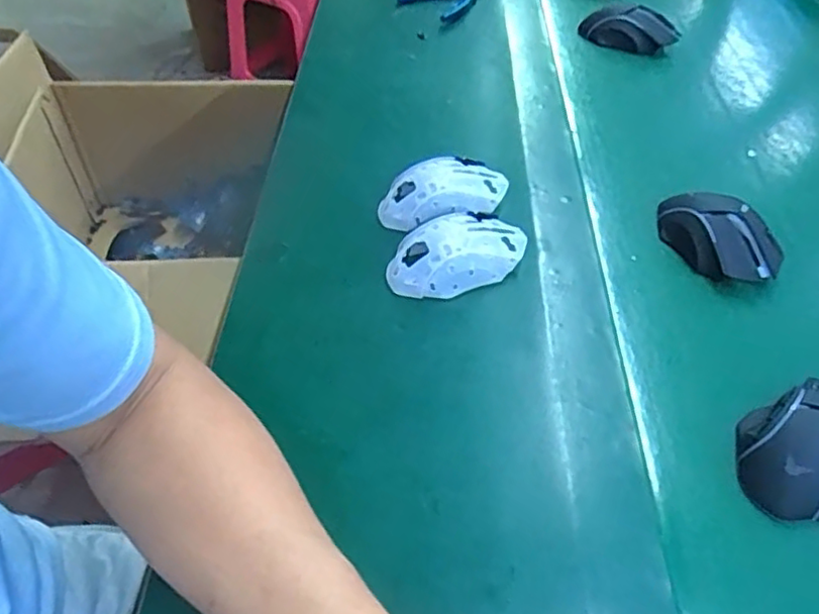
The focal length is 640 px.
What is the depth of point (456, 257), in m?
0.50
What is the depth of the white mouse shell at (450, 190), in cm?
55.9
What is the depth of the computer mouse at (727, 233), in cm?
53.7
